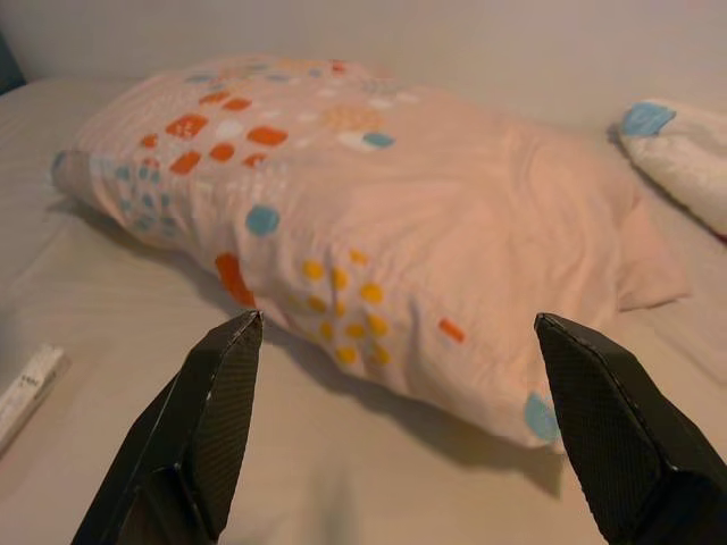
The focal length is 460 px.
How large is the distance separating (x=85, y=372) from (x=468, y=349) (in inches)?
13.21

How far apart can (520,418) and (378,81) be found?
1.233 feet

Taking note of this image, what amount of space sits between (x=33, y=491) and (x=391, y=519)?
26.2 centimetres

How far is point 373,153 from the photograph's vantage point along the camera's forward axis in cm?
37.4

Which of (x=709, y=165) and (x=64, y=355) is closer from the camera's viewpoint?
(x=64, y=355)

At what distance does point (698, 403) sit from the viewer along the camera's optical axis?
0.424 m

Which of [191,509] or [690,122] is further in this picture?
[690,122]

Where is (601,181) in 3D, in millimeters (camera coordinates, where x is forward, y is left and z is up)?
(431, -223, 86)

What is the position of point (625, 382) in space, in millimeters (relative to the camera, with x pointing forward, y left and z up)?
(78, -44, -19)

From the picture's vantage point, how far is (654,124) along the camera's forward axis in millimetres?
787

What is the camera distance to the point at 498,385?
282mm

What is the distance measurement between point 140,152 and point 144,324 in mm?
165

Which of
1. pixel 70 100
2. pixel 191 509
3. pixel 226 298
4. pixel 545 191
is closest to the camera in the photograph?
pixel 191 509

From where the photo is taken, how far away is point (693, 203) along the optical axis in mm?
683

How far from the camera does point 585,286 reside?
34.5 cm

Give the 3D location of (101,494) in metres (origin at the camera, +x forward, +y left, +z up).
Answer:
(0.063, 0.036, -0.030)

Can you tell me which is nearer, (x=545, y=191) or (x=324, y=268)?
(x=324, y=268)

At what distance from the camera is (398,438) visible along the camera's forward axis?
1.182 feet

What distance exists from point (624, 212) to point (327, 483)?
398 mm

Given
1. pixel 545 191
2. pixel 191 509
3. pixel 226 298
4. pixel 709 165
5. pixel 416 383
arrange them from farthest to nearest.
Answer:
1. pixel 709 165
2. pixel 226 298
3. pixel 545 191
4. pixel 416 383
5. pixel 191 509

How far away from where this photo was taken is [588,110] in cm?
86.1

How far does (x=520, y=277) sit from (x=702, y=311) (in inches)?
13.46

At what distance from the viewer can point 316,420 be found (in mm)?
368
